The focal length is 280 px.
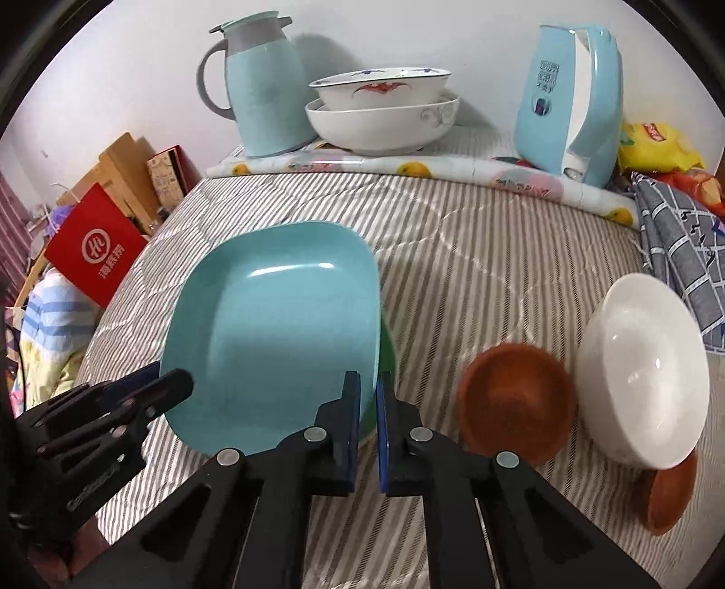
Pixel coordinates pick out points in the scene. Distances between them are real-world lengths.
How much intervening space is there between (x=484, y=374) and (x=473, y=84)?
0.420 meters

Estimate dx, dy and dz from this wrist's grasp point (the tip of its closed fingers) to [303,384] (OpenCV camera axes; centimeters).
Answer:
(-3.7, 0.5, 1.6)

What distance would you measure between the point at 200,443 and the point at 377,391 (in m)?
0.116

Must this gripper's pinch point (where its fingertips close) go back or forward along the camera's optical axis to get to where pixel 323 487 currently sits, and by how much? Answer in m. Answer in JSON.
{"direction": "back", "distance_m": 0.066}

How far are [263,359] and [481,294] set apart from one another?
0.158m

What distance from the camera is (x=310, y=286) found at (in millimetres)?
172

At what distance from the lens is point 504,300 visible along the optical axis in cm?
18.9

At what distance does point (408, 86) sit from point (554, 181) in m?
0.180

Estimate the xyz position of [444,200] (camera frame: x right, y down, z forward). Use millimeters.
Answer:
(75, -108, 256)

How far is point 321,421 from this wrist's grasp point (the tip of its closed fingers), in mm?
48

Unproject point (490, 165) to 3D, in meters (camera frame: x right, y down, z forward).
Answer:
(0.127, -0.149, 0.243)

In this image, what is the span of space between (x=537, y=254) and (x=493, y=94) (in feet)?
0.982

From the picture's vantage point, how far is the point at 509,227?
0.228 metres

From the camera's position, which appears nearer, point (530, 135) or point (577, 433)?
point (577, 433)

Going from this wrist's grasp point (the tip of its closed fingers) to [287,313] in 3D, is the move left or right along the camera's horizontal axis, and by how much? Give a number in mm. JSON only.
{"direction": "left", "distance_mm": 51}

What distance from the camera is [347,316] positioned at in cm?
15.6

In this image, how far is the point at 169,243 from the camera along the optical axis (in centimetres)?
30.0

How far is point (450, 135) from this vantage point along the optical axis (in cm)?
33.8

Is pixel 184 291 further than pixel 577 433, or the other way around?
pixel 184 291

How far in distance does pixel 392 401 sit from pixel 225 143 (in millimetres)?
686

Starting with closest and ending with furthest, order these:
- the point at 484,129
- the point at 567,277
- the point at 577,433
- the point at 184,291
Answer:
the point at 577,433 < the point at 184,291 < the point at 567,277 < the point at 484,129

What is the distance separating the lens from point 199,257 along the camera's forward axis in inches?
10.60

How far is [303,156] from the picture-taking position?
30.7 centimetres

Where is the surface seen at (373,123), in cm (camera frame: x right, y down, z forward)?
(0.5, -18.8, 23.9)

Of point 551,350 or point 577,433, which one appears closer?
point 577,433

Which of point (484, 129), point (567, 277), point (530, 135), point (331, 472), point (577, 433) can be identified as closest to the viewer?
point (331, 472)

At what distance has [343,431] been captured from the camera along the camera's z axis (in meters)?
0.080
